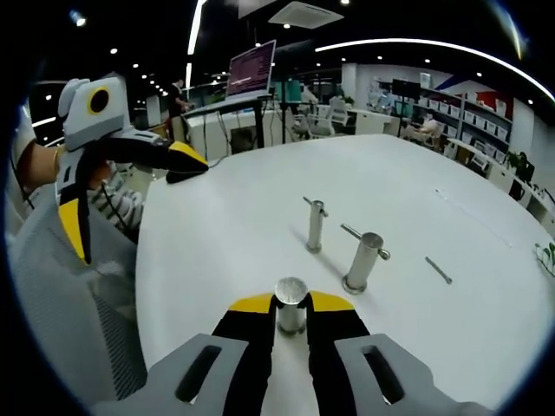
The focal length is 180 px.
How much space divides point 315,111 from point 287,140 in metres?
2.060

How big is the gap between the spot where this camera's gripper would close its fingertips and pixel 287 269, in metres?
0.064

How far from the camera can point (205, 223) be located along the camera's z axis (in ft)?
0.844

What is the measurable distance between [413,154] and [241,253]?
0.730m

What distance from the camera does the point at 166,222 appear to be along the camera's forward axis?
26.0cm

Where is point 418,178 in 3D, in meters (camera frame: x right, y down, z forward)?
(0.353, -0.090, 0.392)

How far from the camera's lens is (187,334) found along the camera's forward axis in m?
0.122

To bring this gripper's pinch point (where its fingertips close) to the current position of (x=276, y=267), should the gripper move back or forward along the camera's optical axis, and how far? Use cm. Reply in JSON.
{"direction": "forward", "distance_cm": 6.7}

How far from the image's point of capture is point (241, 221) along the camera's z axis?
0.259 m

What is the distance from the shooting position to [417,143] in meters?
3.120

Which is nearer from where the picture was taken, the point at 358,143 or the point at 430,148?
the point at 358,143

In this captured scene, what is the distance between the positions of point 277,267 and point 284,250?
0.027 meters

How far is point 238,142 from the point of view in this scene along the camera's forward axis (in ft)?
7.015

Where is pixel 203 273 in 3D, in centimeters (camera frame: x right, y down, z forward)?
(-9.2, 6.8, 18.2)

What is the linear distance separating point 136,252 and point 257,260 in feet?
0.640

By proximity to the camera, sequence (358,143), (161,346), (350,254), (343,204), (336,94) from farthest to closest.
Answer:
1. (336,94)
2. (358,143)
3. (343,204)
4. (350,254)
5. (161,346)

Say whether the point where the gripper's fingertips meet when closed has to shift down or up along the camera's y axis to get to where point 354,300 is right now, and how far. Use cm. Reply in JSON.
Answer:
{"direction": "down", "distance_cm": 2.3}

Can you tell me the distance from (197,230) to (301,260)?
15.3 centimetres

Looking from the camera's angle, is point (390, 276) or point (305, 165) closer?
point (390, 276)

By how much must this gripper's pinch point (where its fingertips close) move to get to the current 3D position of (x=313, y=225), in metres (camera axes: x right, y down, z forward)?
(0.024, -0.048, 0.062)

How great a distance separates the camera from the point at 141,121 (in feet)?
11.707

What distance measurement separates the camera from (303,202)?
0.298 meters

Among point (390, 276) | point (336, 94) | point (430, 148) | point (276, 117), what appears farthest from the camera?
point (336, 94)

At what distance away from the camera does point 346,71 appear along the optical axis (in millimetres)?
4494

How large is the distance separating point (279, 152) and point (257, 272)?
41.7 centimetres

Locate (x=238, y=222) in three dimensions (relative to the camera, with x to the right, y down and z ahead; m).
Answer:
(-0.068, 0.015, 0.258)

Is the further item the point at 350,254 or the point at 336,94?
the point at 336,94
